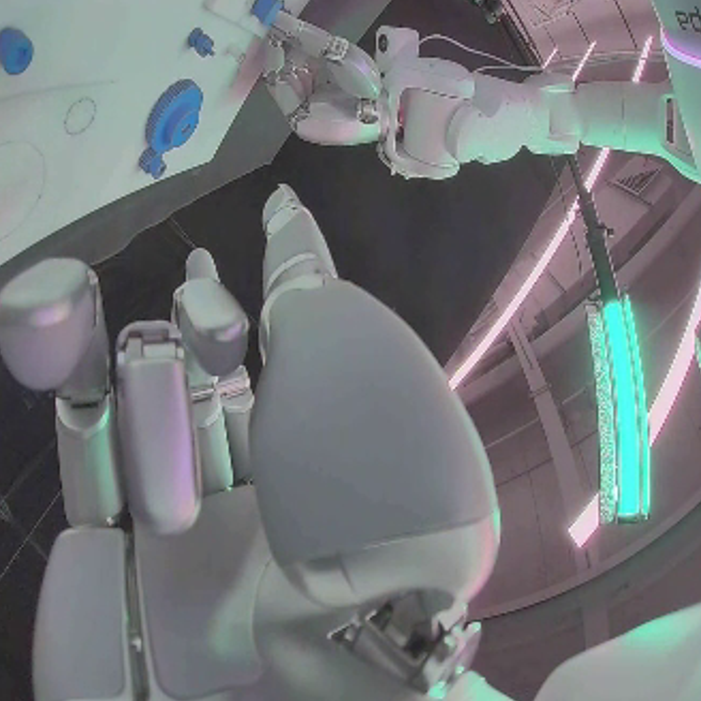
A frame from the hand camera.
So how far away from us is the disc at (174, 118) in this picture (mm)?
172
So how far away from us is the surface at (56, 219) in this picture (mm)?
126
So how far away from us is the surface at (169, 52) in this picture (mm)?
128
So how far away from us is the surface at (317, 45) in this picture (mm)?
190
So how far away from us is the surface at (296, 165) in this picture (mm)?
900
So how far away from us is the surface at (475, 270) in this picture (mm)?
1261
Which object lies further away from the lens, the surface at (396, 291) or the surface at (319, 48)?
surface at (396, 291)
